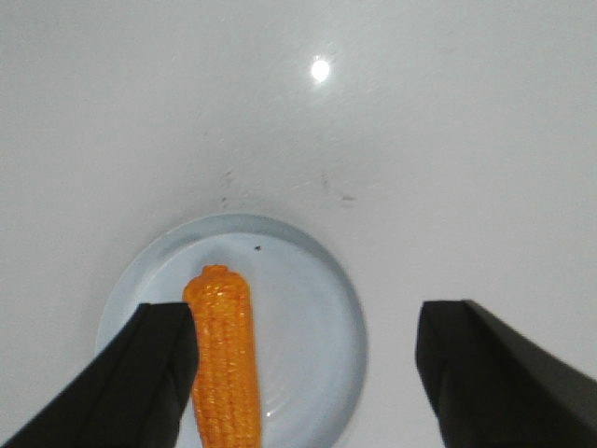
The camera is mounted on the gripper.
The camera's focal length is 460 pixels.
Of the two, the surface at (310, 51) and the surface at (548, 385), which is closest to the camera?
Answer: surface at (548, 385)
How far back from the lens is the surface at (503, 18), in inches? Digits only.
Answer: 13.7
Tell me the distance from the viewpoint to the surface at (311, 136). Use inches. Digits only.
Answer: 13.4
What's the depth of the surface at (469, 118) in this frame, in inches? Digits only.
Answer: 13.4
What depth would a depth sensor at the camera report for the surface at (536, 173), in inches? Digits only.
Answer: 13.1
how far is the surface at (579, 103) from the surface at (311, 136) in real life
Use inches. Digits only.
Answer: 7.8
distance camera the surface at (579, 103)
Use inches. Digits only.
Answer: 13.4
